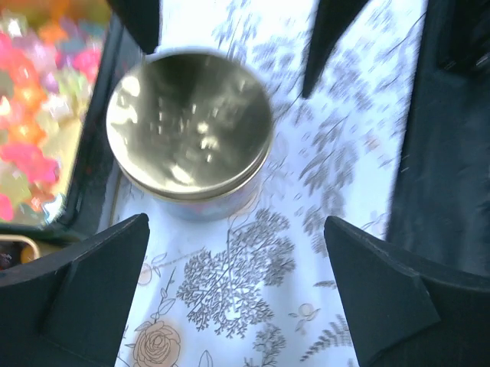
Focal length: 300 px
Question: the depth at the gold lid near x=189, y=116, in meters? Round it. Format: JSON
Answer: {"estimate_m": 0.15}

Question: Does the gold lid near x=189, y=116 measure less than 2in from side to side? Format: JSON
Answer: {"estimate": false}

